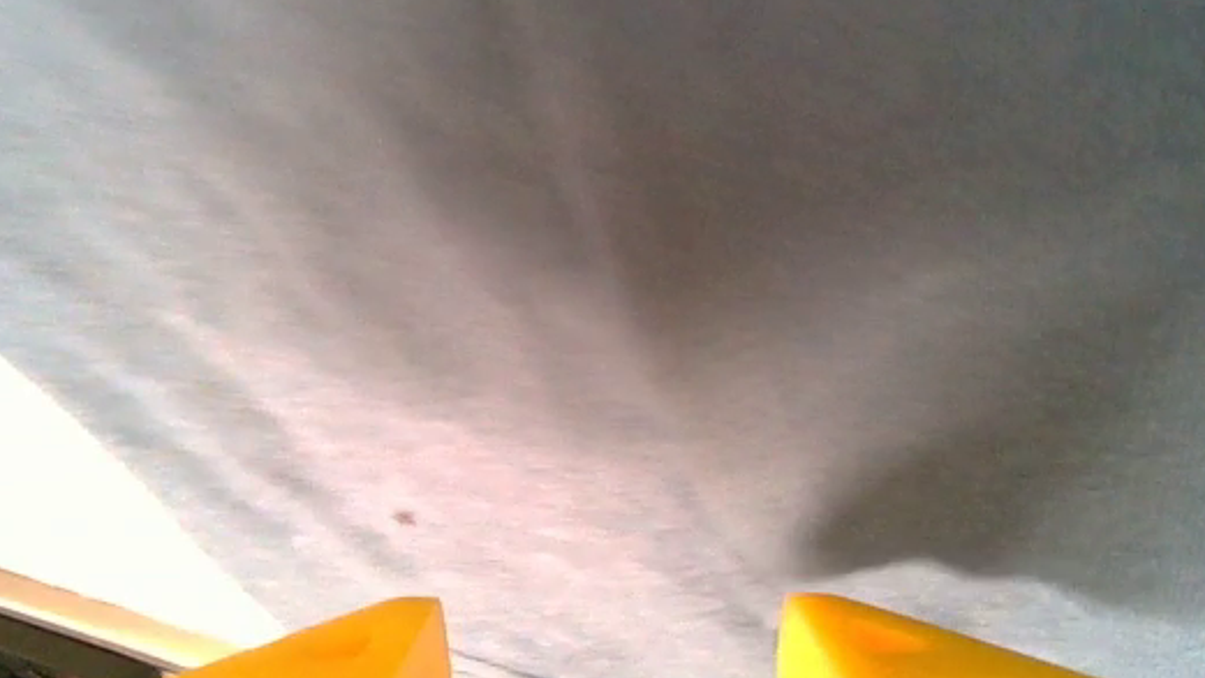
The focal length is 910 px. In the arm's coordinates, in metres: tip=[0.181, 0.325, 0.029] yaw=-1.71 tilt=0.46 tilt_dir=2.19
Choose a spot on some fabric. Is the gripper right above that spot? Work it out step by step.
Fabric: pixel (614, 193)
Spot straight below the gripper: (667, 484)
Offset right in the image: about -0.006 m
Offset up in the image: about 0.043 m
Image right, in the arm's axes = (cos(yaw), sin(yaw)) = (cos(-1.71), sin(-1.71)) = (-0.139, -0.990)
Image up, in the arm's axes = (-sin(yaw), cos(yaw)) = (0.990, -0.139)
Move = offset right * image right + offset up * image up = -0.006 * (-0.139, -0.990) + 0.043 * (0.990, -0.139) = (0.043, 0.000) m
New position = tip + move = (0.181, 0.325) + (0.043, 0.000) = (0.224, 0.325) m
Length of the move = sqrt(0.043^2 + 0.000^2) = 0.043 m
Lined up (within 0.02 m)? 0.043 >= 0.02, so no
